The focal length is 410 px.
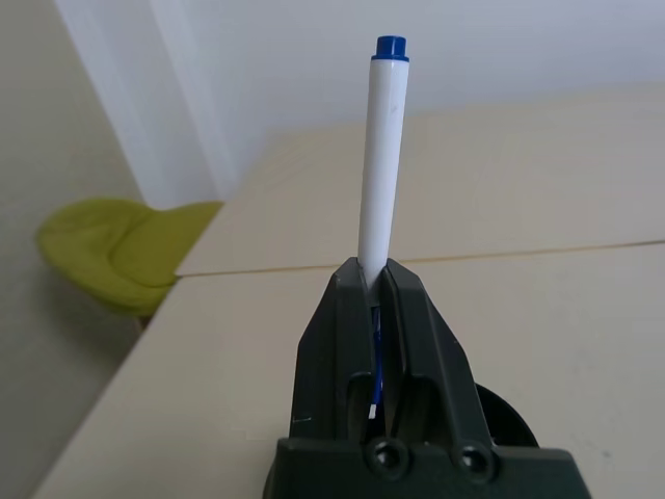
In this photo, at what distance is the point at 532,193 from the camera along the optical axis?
510 millimetres

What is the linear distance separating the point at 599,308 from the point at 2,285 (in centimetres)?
85.9

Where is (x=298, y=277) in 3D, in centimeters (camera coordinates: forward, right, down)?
(47.6, -3.8, 2.9)

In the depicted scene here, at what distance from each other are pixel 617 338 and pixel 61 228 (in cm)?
84.6

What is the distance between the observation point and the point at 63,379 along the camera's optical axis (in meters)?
0.786

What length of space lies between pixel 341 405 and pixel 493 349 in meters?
0.304

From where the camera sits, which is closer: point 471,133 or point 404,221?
point 404,221

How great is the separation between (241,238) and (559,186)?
424 millimetres

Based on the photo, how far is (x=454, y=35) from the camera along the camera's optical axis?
0.756m

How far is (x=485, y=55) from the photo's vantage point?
2.513 feet

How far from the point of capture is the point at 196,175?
1.027 metres

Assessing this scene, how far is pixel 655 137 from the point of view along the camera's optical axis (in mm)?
551

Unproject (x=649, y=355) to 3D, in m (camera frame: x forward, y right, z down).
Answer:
(0.308, 0.242, 0.079)

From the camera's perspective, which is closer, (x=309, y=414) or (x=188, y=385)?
(x=309, y=414)

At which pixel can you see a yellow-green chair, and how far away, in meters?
[126,251], 0.745 meters

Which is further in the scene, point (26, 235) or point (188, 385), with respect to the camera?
point (26, 235)

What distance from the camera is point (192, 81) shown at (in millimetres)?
895

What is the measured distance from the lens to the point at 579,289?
37.4 cm

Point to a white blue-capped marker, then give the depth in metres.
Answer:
[383,167], 0.111 metres
